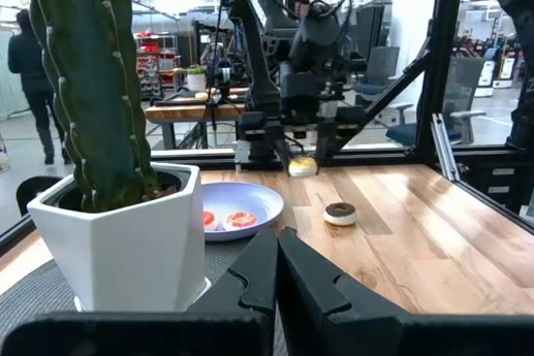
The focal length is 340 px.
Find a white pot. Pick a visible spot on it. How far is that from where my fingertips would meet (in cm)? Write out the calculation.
Where the fingertips would meet: pixel (280, 247), depth ≈ 11.0 cm
White pot: pixel (128, 253), depth ≈ 25.1 cm
Forward = object depth − fingertip depth = 25.1 − 11.0 = 14.1 cm
Right of the fingertips ≈ -10.1 cm
Down from the fingertips ≈ 2.9 cm
Total distance = √(forward² + right² + down²) = √(14.1² + (-10.1)² + 2.9²) = 17.6 cm
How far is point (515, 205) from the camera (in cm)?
80.8
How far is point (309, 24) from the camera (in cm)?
47.0
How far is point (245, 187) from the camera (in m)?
0.592
